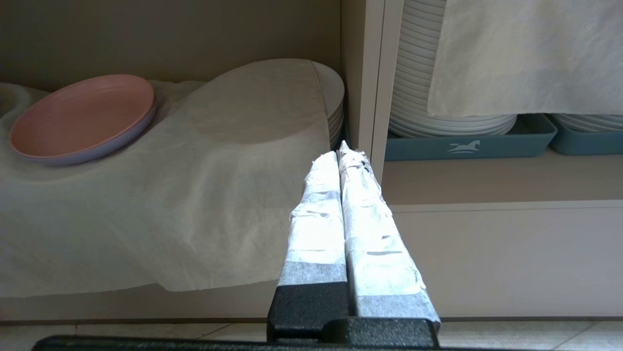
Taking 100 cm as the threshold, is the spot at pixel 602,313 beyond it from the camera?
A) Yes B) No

B

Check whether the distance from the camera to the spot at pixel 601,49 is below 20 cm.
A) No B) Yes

A

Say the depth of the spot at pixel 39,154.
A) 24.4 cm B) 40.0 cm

B

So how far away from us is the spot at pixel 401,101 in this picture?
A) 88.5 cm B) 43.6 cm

B

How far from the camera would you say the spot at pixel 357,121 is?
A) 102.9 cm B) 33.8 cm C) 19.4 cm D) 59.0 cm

B

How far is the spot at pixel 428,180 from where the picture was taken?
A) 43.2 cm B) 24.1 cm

A

